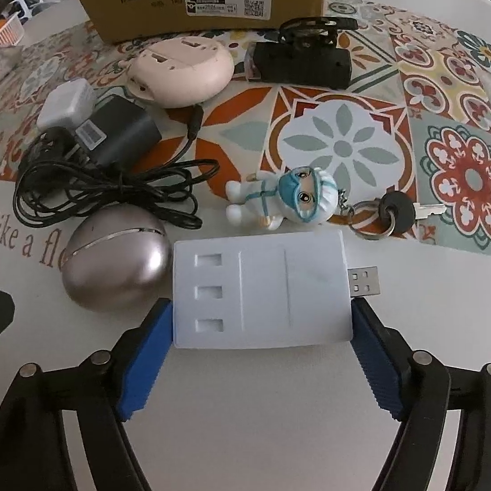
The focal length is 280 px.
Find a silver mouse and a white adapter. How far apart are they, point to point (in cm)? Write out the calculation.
Silver mouse: pixel (118, 251), depth ≈ 11.1 cm
White adapter: pixel (262, 289), depth ≈ 11.2 cm
Offset across the image ≈ 6.6 cm
Depth offset = 11.2 − 11.1 = 0.1 cm
Distance = √(offset across the image² + depth offset²) = √(6.6² + 0.1²) = 6.6 cm
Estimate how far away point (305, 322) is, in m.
0.105
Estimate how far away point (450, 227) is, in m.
0.130
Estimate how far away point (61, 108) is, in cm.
15.4
